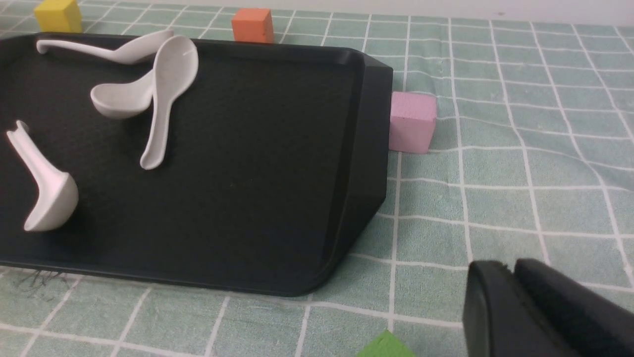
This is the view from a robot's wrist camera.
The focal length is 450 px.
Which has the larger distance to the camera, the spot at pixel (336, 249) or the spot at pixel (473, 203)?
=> the spot at pixel (473, 203)
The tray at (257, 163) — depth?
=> 35.3 cm
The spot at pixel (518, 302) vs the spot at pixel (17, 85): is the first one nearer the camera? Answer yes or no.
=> yes
